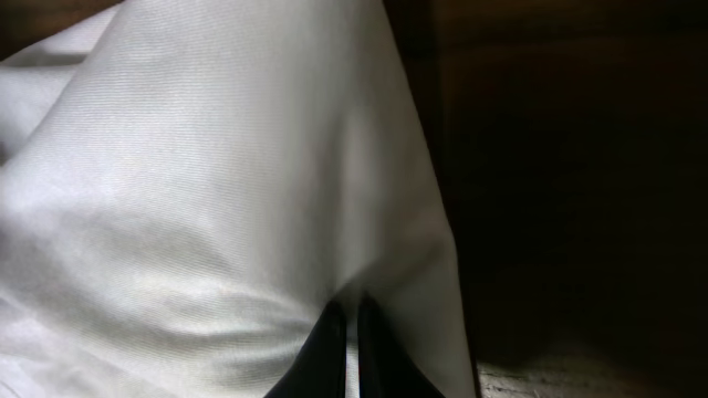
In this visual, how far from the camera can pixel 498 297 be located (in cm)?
8.3

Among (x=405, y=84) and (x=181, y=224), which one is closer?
(x=405, y=84)

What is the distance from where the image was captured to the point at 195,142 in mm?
97

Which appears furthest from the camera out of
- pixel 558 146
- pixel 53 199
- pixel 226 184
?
pixel 53 199

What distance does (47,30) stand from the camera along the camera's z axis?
0.416 feet

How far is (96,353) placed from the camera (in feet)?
0.418

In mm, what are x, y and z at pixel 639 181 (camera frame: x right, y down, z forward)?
(56, -3, 69)

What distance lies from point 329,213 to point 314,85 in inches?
1.19

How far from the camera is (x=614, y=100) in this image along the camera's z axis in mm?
69

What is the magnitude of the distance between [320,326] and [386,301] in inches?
0.74

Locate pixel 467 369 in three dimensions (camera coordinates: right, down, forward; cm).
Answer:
(2.9, 4.2, 8.8)

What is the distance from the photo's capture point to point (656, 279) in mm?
71

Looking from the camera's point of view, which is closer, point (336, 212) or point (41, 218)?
point (336, 212)

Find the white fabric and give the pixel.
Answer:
(221, 199)

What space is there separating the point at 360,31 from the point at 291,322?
0.249 feet

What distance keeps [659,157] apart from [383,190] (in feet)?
0.176

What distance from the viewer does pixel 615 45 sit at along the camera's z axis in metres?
0.067

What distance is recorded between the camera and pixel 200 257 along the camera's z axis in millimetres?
104
